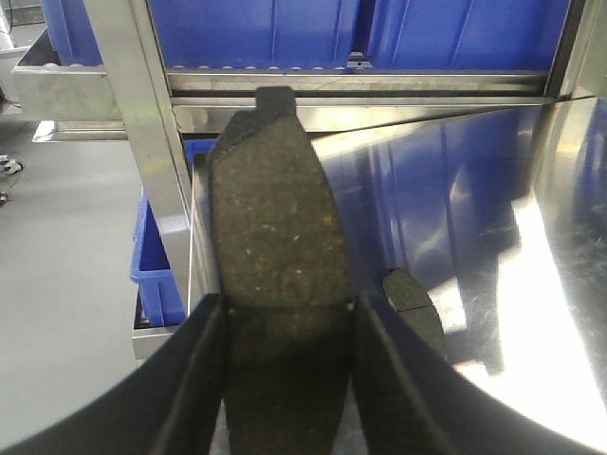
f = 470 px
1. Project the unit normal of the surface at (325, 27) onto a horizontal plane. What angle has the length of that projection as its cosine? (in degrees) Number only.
2
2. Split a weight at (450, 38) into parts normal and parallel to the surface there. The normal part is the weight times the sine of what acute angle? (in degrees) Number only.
1
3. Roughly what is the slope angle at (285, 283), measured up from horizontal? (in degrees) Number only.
46
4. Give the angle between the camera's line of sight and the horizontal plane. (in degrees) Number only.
40
